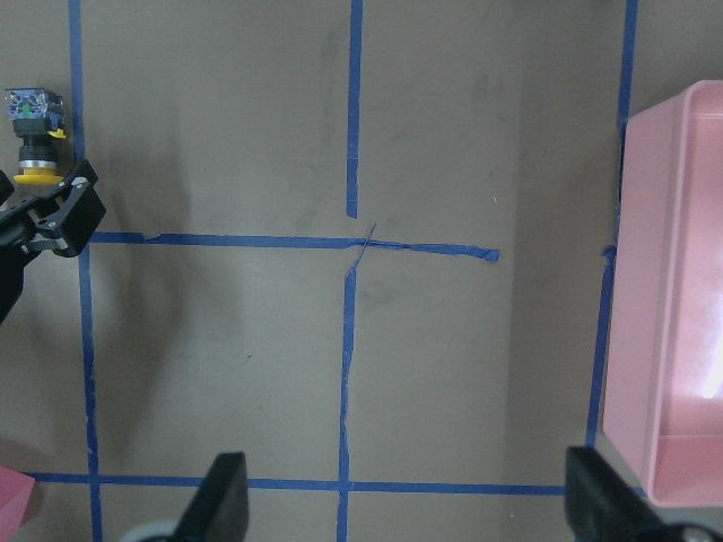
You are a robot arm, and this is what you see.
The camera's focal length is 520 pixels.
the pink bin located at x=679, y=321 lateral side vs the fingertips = right
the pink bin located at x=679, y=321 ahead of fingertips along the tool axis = 32.6 cm
